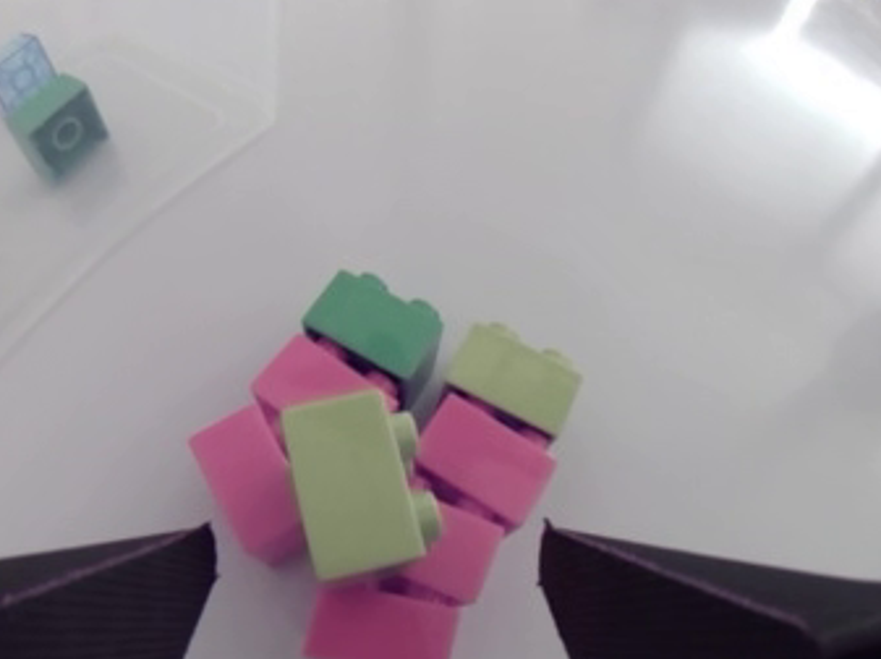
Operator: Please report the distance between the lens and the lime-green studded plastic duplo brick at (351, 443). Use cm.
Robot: 10.4 cm.
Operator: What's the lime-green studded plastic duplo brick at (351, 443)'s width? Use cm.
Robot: 2.0 cm.
